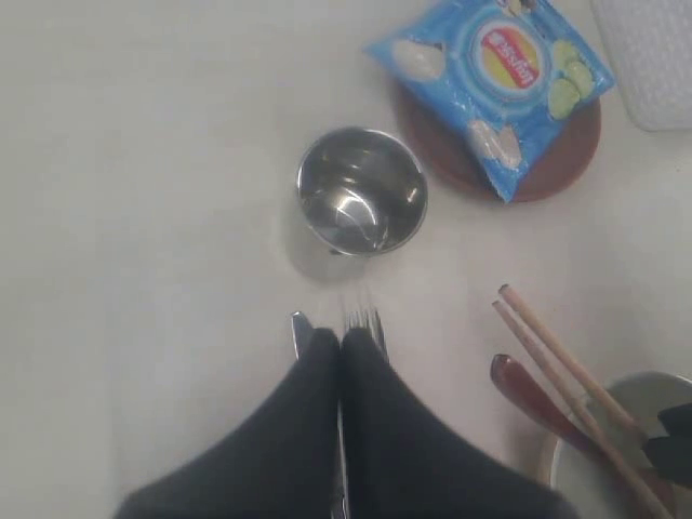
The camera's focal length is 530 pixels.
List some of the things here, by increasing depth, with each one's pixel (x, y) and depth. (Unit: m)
brown wooden spoon: [508, 375]; 0.244 m
white bowl: [594, 493]; 0.322 m
silver metal cup: [361, 191]; 0.324 m
blue chip bag: [507, 76]; 0.350 m
brown plate: [570, 155]; 0.377 m
white plastic basket: [648, 43]; 0.400 m

